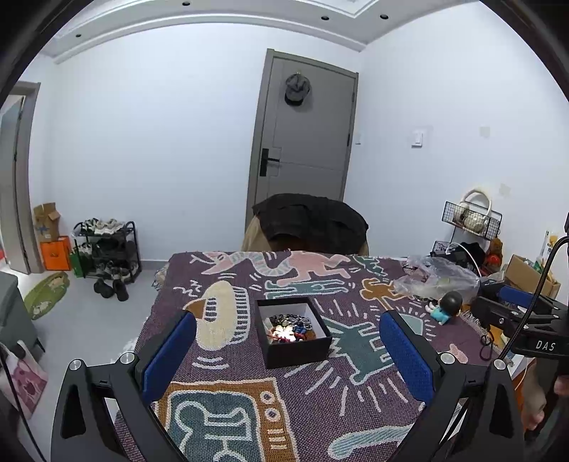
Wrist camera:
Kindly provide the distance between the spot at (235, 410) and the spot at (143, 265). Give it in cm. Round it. Just about 201 cm.
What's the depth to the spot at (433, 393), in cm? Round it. I'd say 5 cm.
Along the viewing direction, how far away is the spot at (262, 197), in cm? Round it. That's 184 cm.
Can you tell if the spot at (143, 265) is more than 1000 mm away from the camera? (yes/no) Yes.
